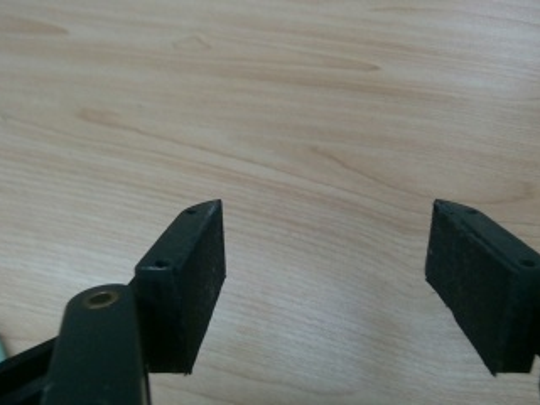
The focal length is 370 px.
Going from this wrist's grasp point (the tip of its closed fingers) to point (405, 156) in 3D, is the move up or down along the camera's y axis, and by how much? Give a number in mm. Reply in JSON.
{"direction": "up", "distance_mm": 28}

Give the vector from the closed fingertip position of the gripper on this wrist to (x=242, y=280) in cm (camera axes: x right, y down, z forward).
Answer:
(-2.8, 2.4, 3.2)

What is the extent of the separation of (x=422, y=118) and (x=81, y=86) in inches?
6.82

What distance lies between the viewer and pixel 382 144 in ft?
0.553

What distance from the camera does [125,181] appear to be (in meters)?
0.167

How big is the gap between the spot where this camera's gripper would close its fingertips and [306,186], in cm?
5.1

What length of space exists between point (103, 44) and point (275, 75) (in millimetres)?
98

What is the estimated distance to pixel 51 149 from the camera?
178 millimetres

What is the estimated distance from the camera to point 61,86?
0.641 ft

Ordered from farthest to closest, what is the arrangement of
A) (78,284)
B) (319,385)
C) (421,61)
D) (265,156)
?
(421,61) > (265,156) > (78,284) > (319,385)

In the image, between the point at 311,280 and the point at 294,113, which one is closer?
the point at 311,280

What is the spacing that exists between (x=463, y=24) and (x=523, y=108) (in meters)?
0.065

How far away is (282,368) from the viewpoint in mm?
128

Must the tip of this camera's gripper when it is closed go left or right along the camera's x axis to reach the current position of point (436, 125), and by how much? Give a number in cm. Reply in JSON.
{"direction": "right", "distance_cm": 6.3}

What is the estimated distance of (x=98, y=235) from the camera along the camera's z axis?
6.14 inches

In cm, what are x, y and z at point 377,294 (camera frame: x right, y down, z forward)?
(4.1, 3.5, 13.8)

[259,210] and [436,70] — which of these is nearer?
[259,210]

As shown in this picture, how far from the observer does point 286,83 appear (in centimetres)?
18.9

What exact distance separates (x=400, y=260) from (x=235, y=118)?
0.331 feet

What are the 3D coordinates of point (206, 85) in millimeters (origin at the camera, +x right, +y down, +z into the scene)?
(-32, -60, 191)

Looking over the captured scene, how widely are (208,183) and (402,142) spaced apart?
0.092 m

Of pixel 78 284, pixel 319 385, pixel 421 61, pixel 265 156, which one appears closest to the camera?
pixel 319 385

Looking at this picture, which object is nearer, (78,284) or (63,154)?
(78,284)

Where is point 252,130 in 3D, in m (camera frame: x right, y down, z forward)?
(-0.008, -0.034, 0.176)

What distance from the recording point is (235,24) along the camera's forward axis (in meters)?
0.211

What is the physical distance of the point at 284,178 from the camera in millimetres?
163

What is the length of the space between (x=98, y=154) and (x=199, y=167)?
48 millimetres
